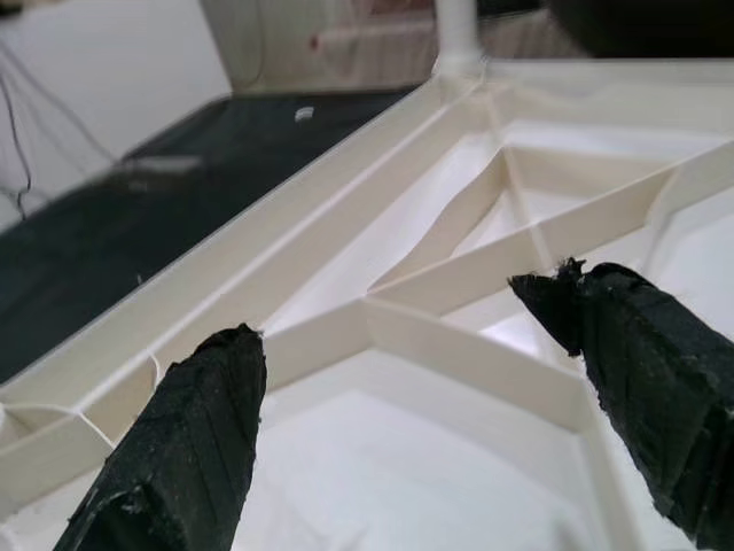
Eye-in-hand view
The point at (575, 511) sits 6 in from the camera.
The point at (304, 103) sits 35 in from the camera.
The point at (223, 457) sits 3 in from the camera.
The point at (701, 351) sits 3 in from the camera.
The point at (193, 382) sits 3 in from the camera.
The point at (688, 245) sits 10 in from the camera.
